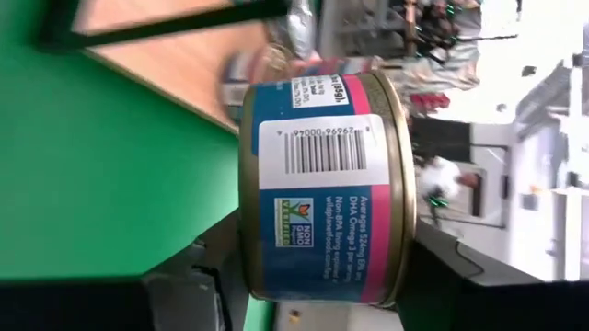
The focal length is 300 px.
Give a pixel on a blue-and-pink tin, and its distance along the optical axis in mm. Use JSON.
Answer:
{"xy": [321, 184], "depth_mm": 74}

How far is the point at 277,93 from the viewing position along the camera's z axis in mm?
87

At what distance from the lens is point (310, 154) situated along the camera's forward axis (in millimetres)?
75

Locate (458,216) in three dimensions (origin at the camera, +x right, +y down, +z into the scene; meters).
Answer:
(1.763, 0.552, 3.174)

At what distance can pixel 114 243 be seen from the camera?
239 millimetres

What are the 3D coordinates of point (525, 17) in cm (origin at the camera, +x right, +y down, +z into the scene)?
(240.7, -152.3, 306.6)

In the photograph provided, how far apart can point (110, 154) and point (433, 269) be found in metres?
0.243

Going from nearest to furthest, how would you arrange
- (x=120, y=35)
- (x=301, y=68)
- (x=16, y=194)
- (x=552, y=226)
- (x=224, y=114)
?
(x=120, y=35) → (x=16, y=194) → (x=224, y=114) → (x=301, y=68) → (x=552, y=226)

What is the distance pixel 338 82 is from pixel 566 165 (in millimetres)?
3736

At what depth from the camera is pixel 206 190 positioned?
0.339 m

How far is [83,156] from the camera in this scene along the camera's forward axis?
8.42 inches

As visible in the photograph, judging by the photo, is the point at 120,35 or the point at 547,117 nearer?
the point at 120,35

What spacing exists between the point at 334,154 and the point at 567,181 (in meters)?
3.740

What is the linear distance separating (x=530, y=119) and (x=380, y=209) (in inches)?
147.90

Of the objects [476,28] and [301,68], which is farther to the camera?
[476,28]

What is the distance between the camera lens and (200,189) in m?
0.329

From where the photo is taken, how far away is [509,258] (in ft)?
9.733

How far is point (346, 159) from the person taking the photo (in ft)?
0.245
